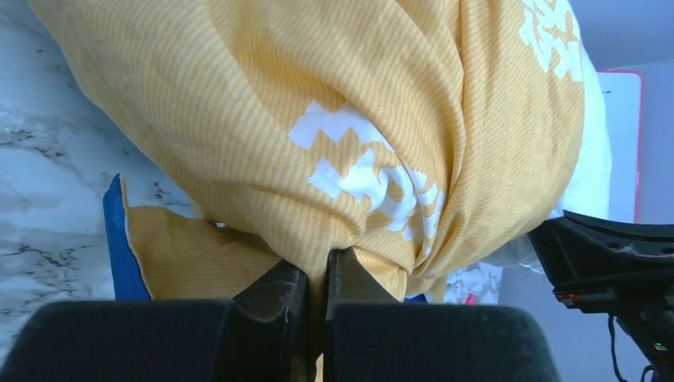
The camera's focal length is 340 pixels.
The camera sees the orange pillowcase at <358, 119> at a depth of 0.119 metres.
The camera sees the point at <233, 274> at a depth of 0.126 metres.
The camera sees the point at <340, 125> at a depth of 0.118 metres.
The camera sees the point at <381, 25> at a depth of 0.117 metres.
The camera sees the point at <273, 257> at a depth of 0.125 metres.
